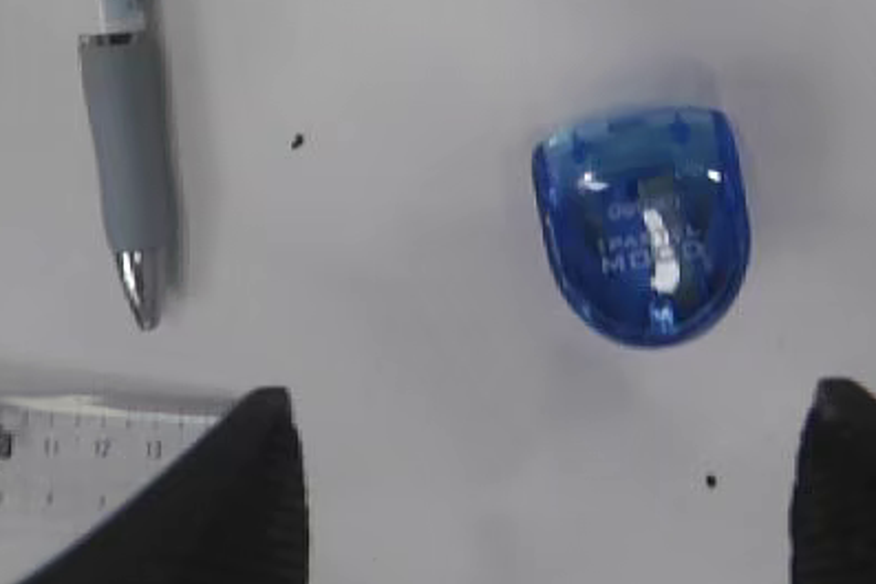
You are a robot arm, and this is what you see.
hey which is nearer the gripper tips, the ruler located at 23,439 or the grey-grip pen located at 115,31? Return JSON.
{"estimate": "grey-grip pen"}
